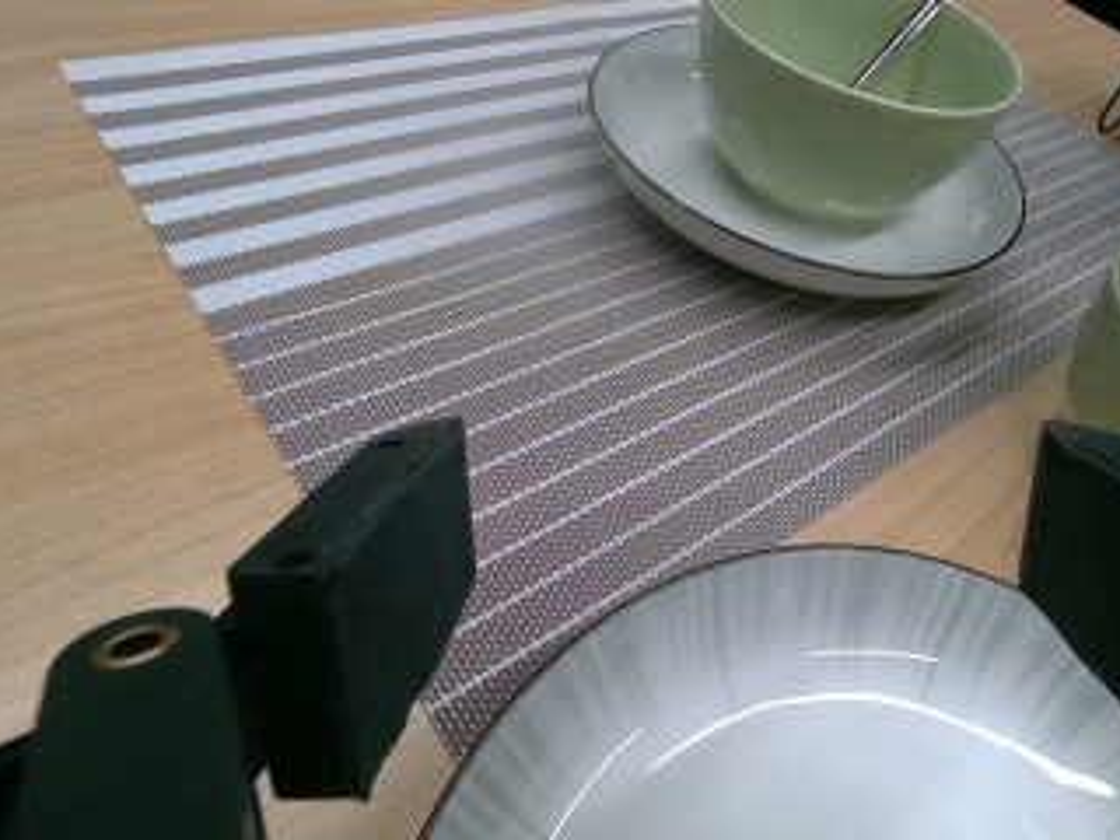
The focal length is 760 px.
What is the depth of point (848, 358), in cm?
26.9
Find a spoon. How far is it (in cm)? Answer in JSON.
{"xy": [890, 50], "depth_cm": 30.9}
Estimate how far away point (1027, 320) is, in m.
0.31
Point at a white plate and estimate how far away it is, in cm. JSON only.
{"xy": [834, 691], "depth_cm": 17.4}
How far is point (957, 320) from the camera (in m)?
0.30
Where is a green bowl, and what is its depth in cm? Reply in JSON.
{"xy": [834, 148], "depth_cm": 25.6}
